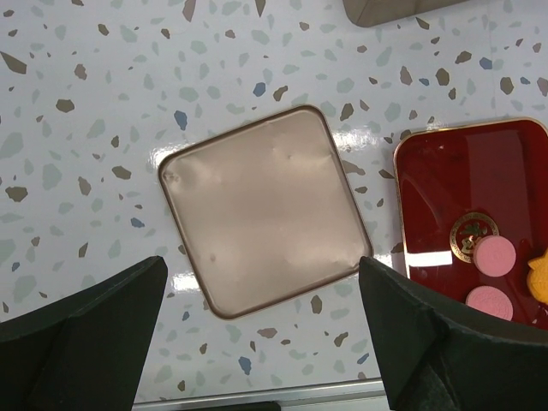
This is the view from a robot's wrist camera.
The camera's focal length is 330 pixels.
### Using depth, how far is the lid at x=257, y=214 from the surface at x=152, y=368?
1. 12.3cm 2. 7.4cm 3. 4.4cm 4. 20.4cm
4. 20.4cm

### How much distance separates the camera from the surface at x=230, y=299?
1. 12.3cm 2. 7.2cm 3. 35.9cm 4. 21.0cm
3. 35.9cm

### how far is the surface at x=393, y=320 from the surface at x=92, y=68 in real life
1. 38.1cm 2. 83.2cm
1. 38.1cm

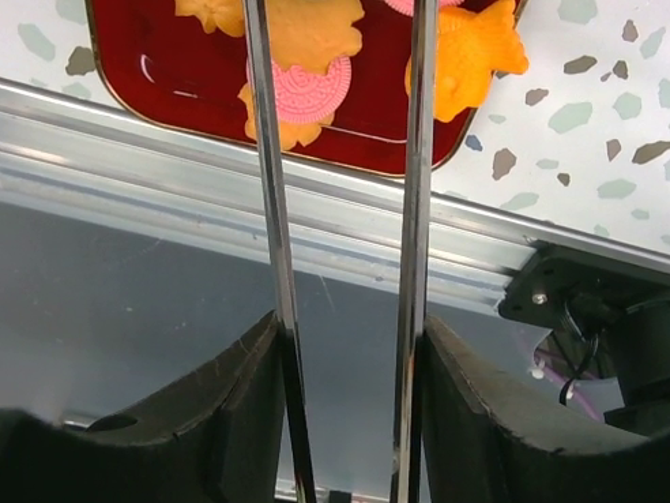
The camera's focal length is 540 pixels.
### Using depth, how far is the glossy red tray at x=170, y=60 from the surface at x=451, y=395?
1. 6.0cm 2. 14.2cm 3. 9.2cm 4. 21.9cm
4. 21.9cm

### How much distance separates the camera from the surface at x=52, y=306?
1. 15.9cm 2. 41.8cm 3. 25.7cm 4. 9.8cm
2. 41.8cm

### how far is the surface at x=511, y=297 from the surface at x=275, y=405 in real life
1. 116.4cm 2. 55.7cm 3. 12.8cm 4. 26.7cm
4. 26.7cm

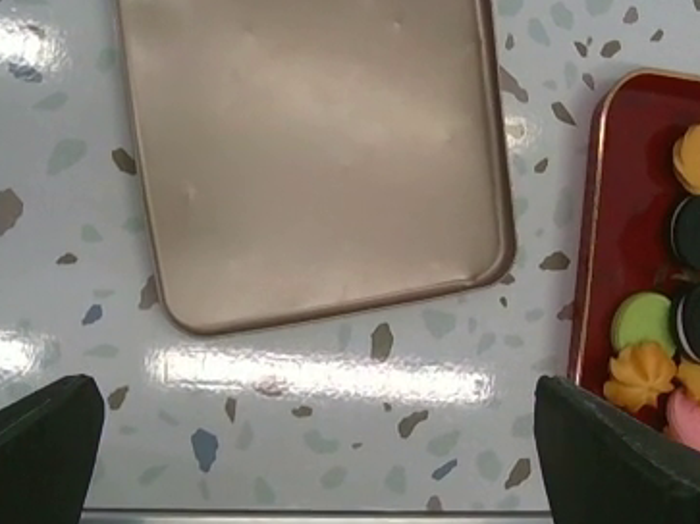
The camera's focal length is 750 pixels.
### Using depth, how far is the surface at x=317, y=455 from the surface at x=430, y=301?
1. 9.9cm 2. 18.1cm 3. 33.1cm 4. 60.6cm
1. 9.9cm

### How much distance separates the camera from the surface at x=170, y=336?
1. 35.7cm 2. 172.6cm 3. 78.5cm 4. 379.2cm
1. 35.7cm

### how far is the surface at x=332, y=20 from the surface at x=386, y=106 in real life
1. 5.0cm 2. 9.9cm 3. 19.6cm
1. 5.0cm

